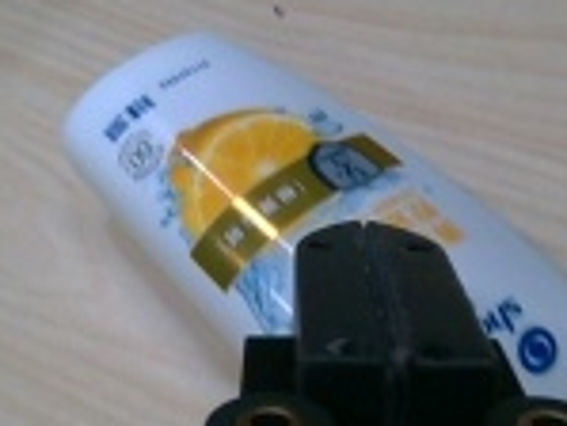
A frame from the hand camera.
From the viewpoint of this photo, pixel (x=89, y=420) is 0.192 metres away.
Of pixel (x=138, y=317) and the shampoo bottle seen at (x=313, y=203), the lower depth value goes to the shampoo bottle seen at (x=313, y=203).
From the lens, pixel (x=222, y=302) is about 0.172 metres away.
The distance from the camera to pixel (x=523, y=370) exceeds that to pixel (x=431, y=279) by 0.057 metres.
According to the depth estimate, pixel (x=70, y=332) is 0.206 metres from the camera.
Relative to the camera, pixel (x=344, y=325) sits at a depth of 0.081 metres.
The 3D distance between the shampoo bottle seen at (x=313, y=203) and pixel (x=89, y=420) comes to 0.075 metres.
